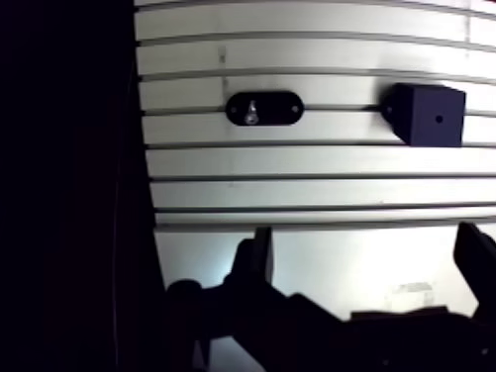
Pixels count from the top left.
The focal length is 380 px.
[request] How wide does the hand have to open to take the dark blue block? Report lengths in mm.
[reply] 79 millimetres.
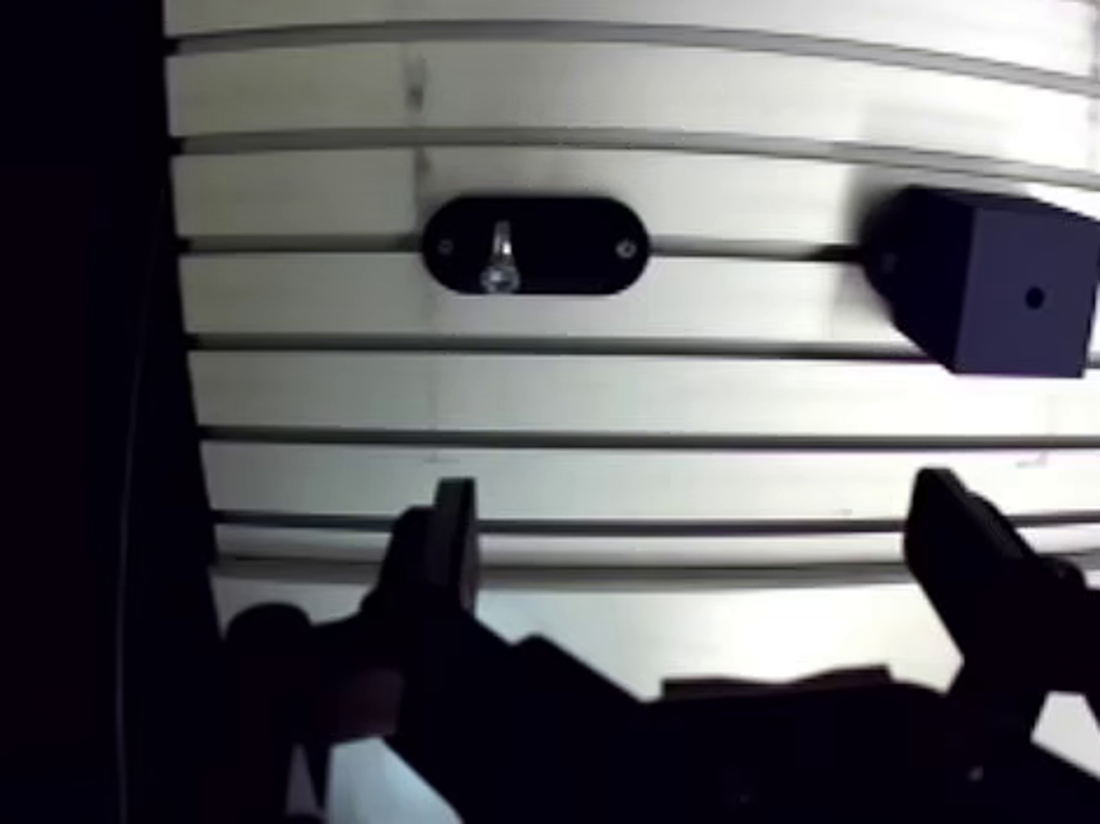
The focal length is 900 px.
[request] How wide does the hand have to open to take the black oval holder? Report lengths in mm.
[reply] 46 millimetres.
